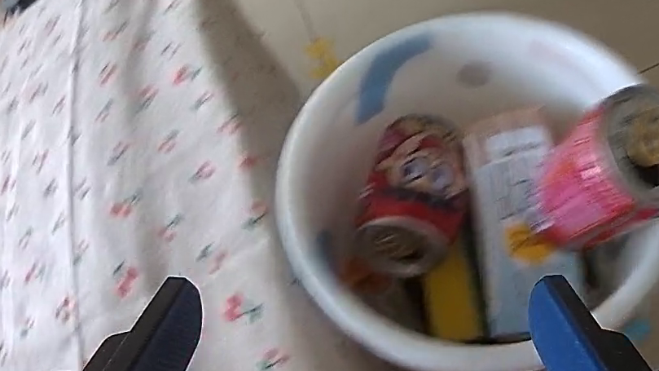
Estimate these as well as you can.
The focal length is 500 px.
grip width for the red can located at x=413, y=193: 5 cm.
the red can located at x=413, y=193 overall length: 9 cm.
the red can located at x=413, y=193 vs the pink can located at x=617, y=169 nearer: The pink can.
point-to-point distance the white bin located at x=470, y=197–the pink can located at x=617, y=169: 11 cm.
